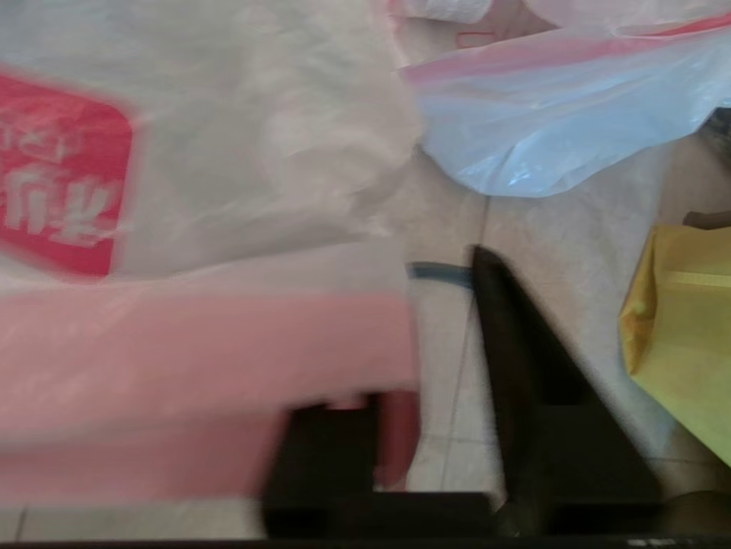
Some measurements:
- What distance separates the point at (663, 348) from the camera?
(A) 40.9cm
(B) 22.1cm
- (A) 40.9cm
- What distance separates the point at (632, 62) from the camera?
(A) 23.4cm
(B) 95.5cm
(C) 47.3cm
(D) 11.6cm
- (A) 23.4cm
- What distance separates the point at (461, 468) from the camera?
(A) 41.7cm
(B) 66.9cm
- (A) 41.7cm
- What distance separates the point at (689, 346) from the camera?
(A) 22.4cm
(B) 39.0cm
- (B) 39.0cm
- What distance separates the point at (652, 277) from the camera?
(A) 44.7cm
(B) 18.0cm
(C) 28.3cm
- (A) 44.7cm
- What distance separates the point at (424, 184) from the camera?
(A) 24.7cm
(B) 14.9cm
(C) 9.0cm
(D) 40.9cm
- (D) 40.9cm
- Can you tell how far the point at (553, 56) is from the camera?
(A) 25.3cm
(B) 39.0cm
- (A) 25.3cm
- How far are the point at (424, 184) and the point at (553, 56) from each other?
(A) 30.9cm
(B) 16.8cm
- (B) 16.8cm
